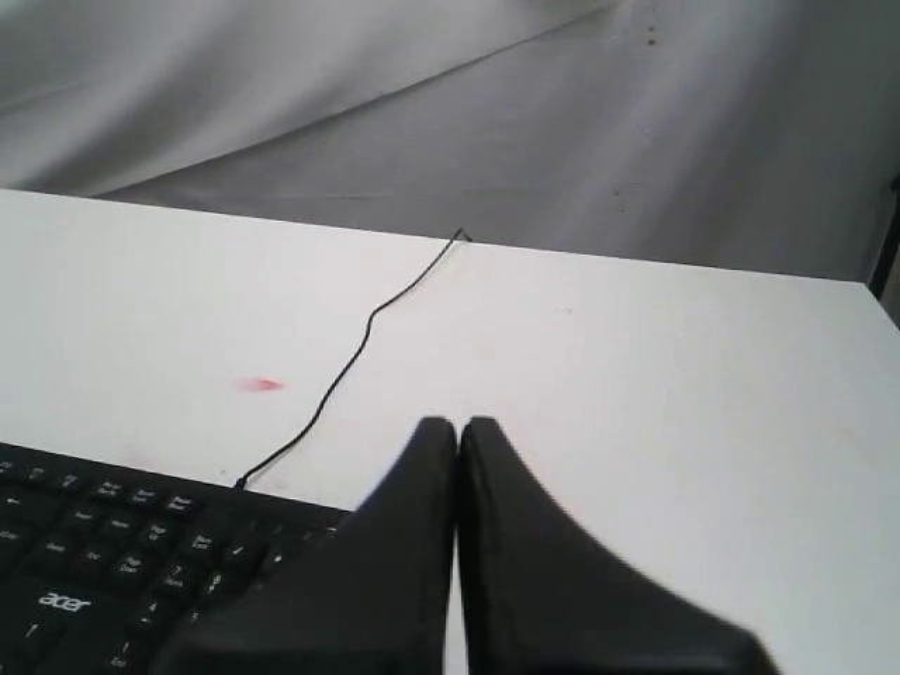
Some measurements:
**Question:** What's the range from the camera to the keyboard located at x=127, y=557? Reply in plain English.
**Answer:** About 30.6 centimeters.

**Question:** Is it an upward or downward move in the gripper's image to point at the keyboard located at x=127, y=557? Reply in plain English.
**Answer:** Nudge it down.

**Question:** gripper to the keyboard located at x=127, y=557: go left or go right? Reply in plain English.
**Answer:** The keyboard located at x=127, y=557? left.

